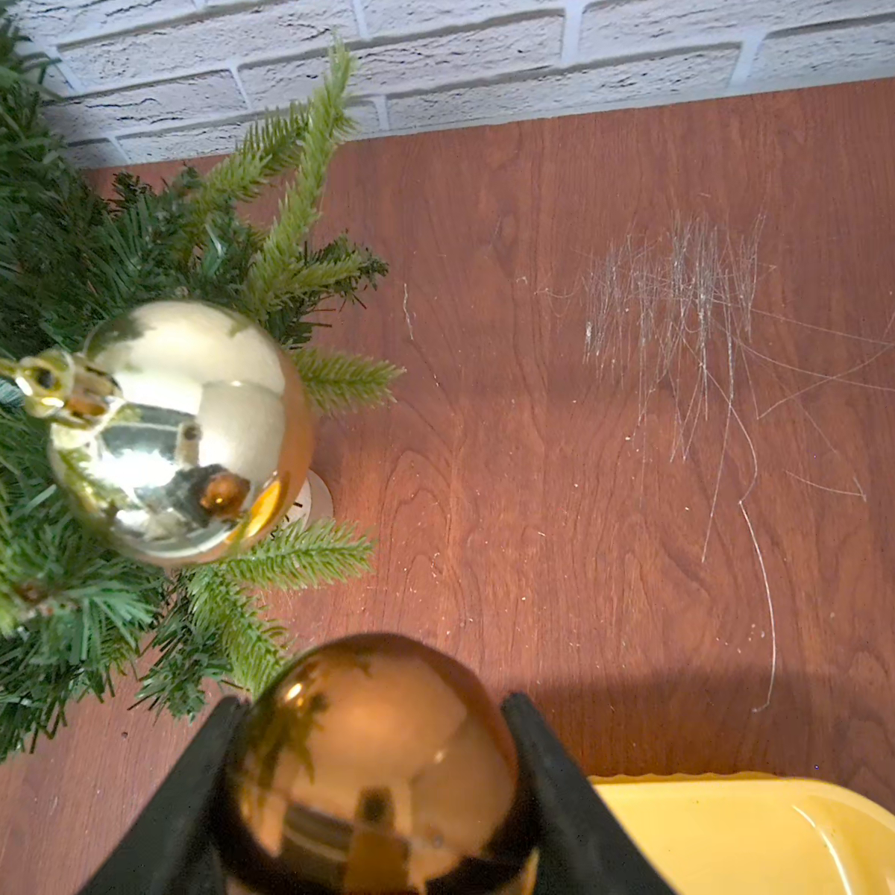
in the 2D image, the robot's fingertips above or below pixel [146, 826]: Above
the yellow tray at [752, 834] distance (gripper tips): 30.9 cm
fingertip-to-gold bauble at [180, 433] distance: 6.5 cm
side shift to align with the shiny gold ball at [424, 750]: Right: 0.6 cm
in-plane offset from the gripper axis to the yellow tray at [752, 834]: Right: 20.3 cm; down: 21.3 cm
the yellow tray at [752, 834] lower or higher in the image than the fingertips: Lower
